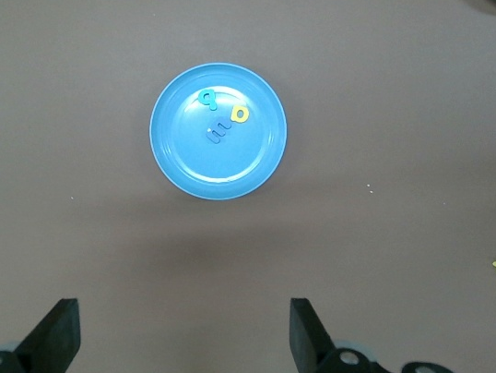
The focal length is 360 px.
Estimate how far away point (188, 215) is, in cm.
56.0
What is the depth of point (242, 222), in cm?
56.1
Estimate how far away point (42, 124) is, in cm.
53.9
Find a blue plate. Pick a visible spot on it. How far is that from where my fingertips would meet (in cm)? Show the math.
Where the fingertips would meet: pixel (186, 306), depth ≈ 16.4 cm
Blue plate: pixel (218, 127), depth ≈ 53.1 cm
Ahead = object depth - fingertip depth = 53.1 - 16.4 = 36.7 cm
Right of the fingertips ≈ 2.6 cm
Down from the fingertips ≈ -12.6 cm
Distance = sqrt(ahead^2 + right^2 + down^2) = sqrt(36.7^2 + 2.6^2 + (-12.6)^2) = 38.9 cm
